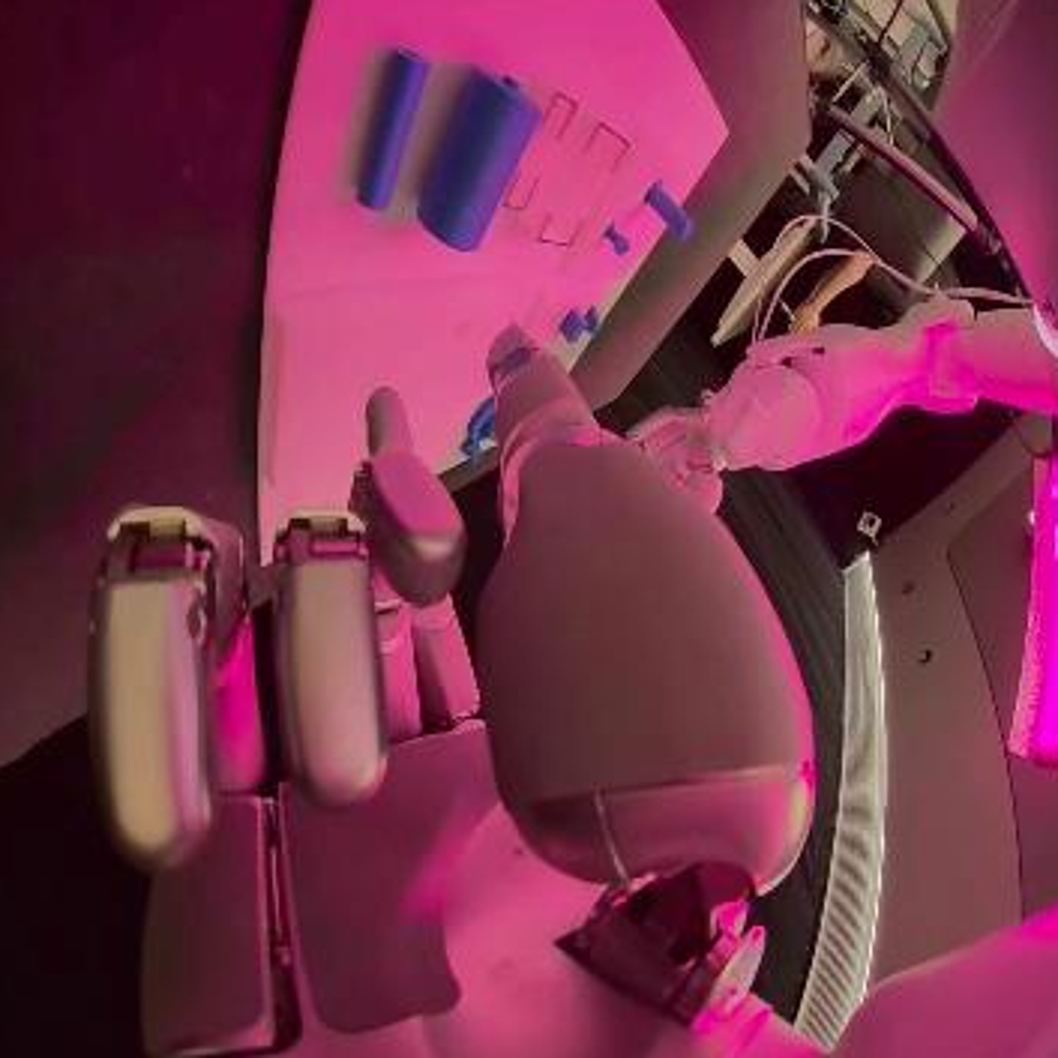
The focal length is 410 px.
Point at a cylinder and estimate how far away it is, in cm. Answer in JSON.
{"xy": [487, 136], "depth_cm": 13.3}
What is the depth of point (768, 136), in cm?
35.1
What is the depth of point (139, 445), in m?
0.148
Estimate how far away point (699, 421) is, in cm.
41.1
